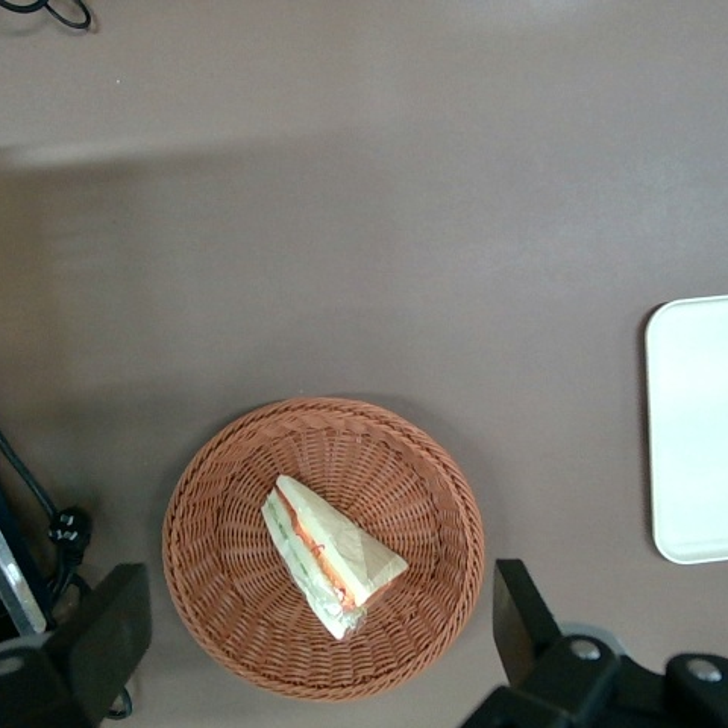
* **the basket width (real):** 291 mm
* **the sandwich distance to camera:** 488 mm
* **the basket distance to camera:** 560 mm
